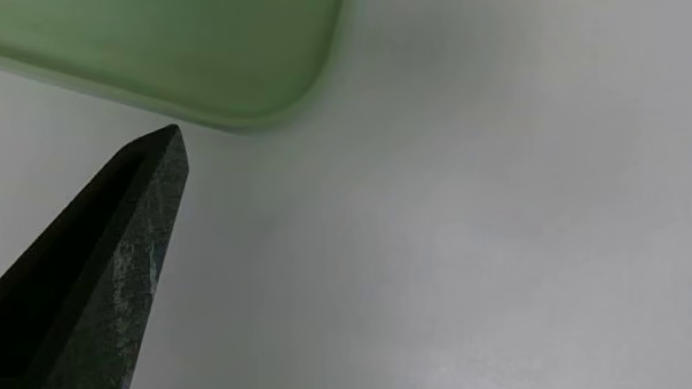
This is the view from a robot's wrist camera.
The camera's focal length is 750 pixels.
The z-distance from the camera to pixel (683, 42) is 27.2 cm.
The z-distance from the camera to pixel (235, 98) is 28.2 cm.
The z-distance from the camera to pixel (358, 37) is 28.0 cm.
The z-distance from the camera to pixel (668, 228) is 27.6 cm.
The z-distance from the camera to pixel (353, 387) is 28.8 cm.
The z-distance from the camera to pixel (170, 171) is 11.2 cm.
